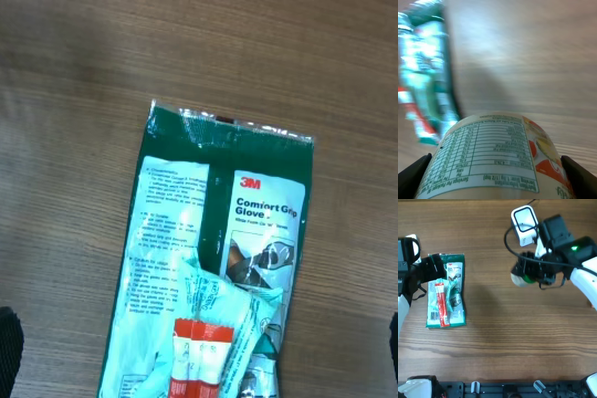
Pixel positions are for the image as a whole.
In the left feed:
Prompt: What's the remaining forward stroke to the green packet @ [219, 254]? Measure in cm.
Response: 14.9 centimetres

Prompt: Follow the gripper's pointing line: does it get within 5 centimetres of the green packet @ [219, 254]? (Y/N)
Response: N

